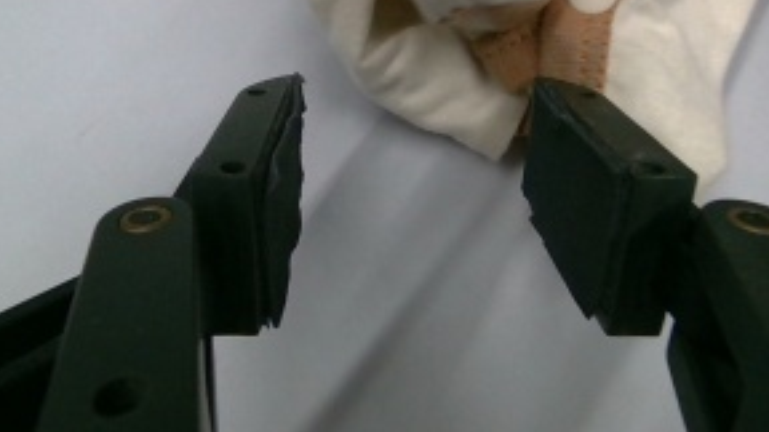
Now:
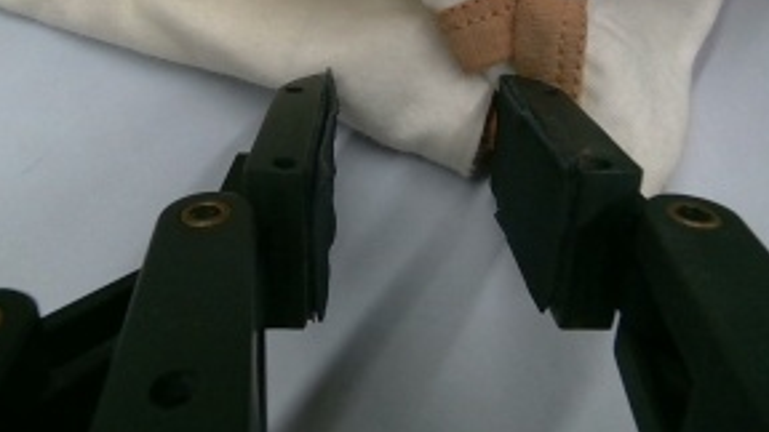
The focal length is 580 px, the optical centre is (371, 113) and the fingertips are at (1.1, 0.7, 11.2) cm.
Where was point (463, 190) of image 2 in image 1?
[494, 176]
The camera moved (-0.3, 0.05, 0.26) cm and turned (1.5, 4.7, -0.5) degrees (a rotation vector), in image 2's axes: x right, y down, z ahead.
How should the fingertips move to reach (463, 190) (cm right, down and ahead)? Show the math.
Same point in image 1: (494, 176)
Lens distortion: small
With the camera's turn undone = (494, 176) rotated by (-1.5, -4.7, 0.5) degrees = (445, 191)
Shift in x = 445 - 463 = -18 px
Pixels from centre = 445 - 371 = 74 px
Depth = (focal length * move right - pixels from centre * move ahead) / shift = (580 * (-0.3) - 74 * 0.26) / (-18) = (-174 - 19.24) / (-18) = -193.24 / (-18) = 10.7 cm
Right of the camera = (x - centre x) * depth / focal length = (463 - 371) * 10.7 / 580 = 1.7 cm
Down from the camera = (y - centre y) * depth / focal length = (190 - 113) * 10.7 / 580 = 1.4 cm
From the fingertips = (right, down, depth) - fingertips = (1.7, 1.4, 10.7) - (1.1, 0.7, 11.2) = (0.6, 0.7, -0.5) cm
Between the fingers? yes
